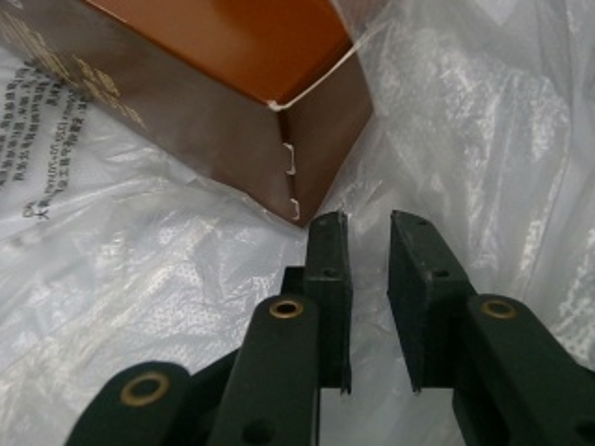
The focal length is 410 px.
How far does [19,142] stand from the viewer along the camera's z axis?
141mm

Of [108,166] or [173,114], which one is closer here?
[173,114]

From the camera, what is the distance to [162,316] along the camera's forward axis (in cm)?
11.2

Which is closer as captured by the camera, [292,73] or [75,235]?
[292,73]

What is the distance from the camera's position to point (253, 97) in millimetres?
79

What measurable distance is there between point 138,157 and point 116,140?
0.036ft

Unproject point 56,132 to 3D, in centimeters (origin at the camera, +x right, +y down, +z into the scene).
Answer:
(-8.1, -3.0, 14.2)

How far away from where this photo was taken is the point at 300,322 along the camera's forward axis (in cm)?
6.4

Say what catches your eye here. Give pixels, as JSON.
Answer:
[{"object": "film", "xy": [508, 168]}]

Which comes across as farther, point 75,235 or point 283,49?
point 75,235

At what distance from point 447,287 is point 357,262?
3.1 cm

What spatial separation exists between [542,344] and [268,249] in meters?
0.064

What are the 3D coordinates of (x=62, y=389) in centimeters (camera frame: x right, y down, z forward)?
(-5.8, 4.1, 10.3)

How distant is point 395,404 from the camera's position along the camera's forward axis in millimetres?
82

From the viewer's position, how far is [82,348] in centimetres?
10.9

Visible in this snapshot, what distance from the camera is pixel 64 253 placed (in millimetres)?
120

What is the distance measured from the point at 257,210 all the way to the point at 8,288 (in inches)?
2.80

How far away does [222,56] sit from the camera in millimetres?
83
